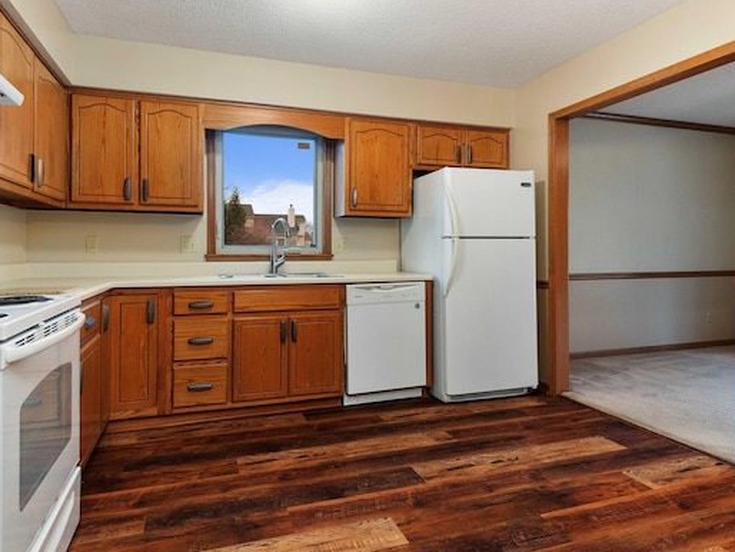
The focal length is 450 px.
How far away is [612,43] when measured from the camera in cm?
301

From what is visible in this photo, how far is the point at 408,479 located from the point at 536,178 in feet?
8.26

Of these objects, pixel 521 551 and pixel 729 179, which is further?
pixel 729 179

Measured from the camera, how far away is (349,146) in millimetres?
3372

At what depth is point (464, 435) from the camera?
2.72 m

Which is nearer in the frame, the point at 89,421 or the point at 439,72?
the point at 89,421

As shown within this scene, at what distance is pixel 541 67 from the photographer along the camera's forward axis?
3.46 metres

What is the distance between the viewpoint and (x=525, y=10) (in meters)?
2.61

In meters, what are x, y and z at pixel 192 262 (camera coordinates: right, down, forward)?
(-1.29, -0.10, 3.23)

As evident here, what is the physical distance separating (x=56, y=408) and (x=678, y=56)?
3453mm

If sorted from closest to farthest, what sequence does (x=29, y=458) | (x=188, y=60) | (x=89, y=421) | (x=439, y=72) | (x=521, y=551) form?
(x=29, y=458), (x=521, y=551), (x=89, y=421), (x=188, y=60), (x=439, y=72)

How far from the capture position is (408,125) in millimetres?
3546

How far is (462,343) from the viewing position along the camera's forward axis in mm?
3276

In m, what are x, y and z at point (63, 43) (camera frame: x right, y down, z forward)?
(-1.80, -1.38, 2.50)

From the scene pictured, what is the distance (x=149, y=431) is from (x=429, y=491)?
1.68 meters

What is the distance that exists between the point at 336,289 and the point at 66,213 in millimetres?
1893

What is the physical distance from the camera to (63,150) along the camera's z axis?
8.55 feet

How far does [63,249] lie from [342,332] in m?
1.97

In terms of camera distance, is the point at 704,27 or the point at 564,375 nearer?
the point at 704,27

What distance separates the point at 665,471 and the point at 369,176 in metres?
2.45

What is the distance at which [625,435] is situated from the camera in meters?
2.77

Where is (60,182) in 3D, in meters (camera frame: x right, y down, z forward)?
(-1.83, -0.56, 2.56)

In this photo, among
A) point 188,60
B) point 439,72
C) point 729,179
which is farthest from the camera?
point 729,179
